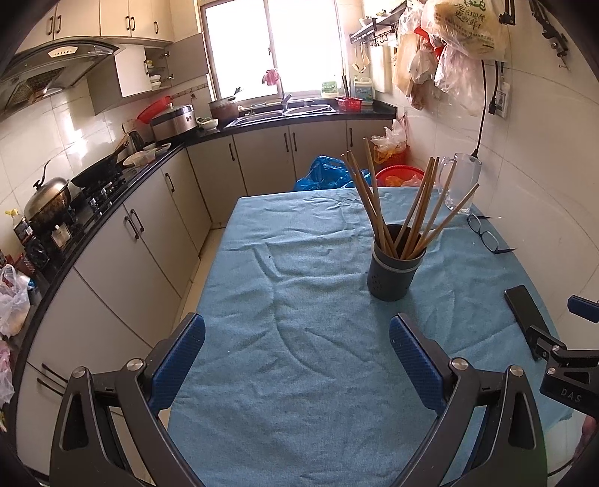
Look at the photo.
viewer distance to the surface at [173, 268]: 1.20 meters.
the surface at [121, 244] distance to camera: 0.78 meters.
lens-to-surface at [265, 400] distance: 0.25 meters.
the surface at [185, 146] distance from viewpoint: 1.33 meters.
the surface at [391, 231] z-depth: 0.34 meters.
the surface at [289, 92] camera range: 1.63 meters.
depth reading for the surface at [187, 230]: 1.40 meters.
